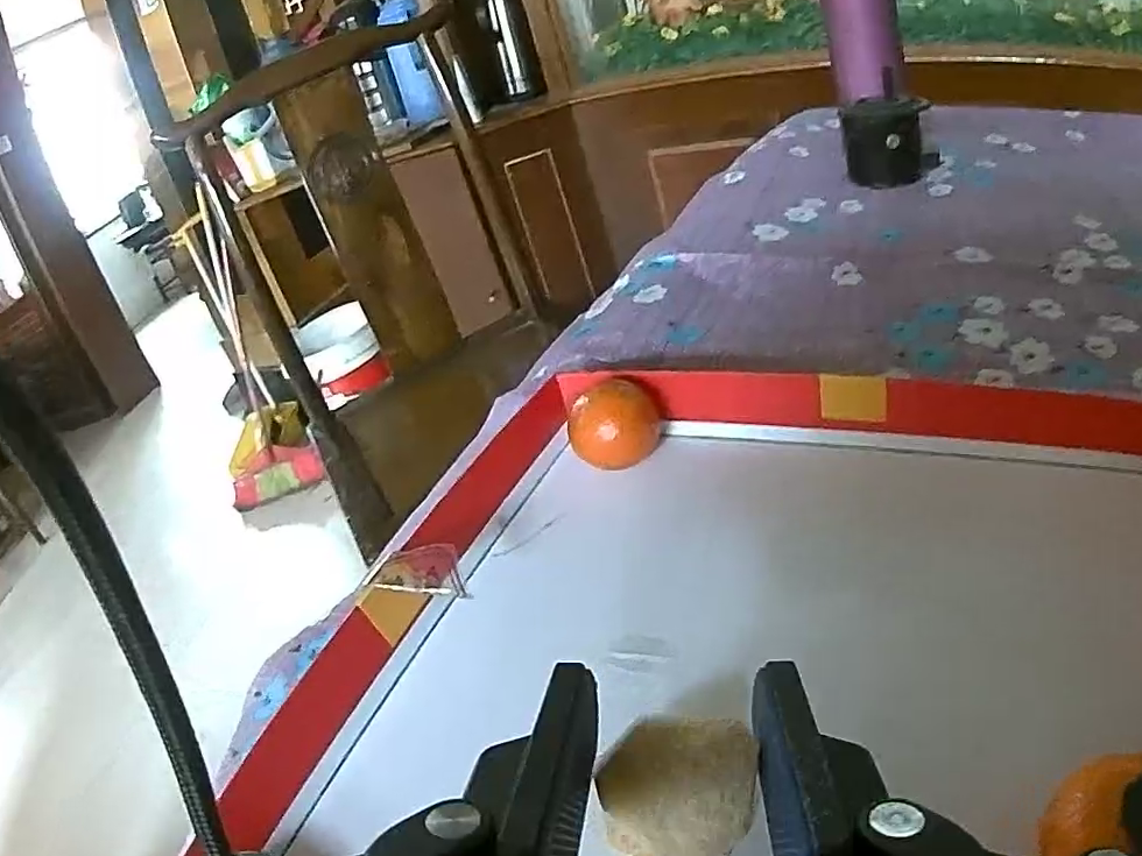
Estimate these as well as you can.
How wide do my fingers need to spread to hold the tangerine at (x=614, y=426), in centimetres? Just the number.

3.4

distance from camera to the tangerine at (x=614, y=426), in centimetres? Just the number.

26.0

